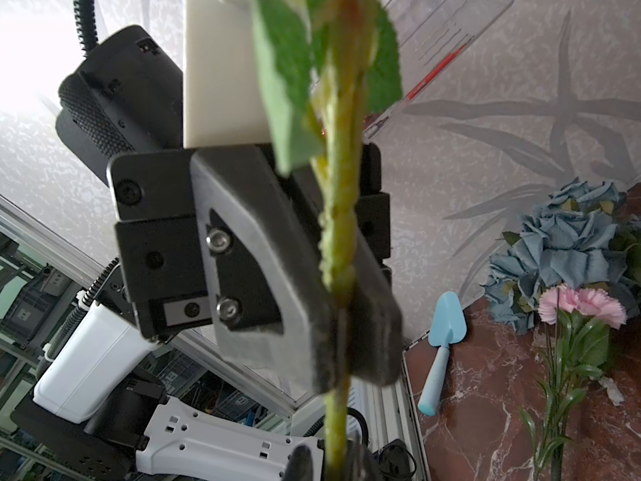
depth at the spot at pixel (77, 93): 17 centimeters
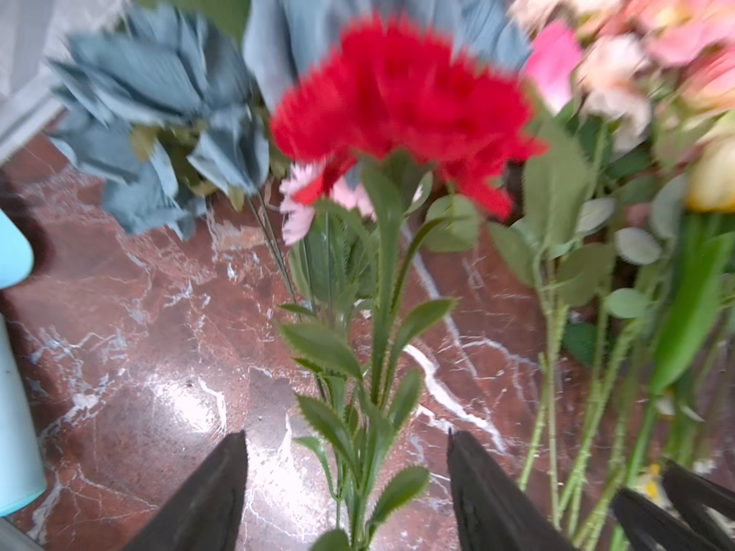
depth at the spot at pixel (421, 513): 23 centimeters
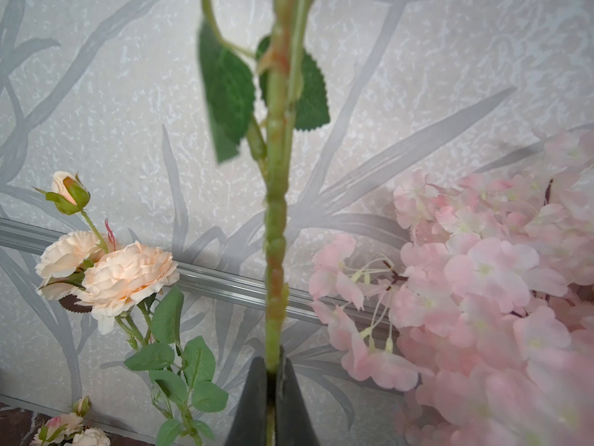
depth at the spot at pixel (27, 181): 37 centimeters
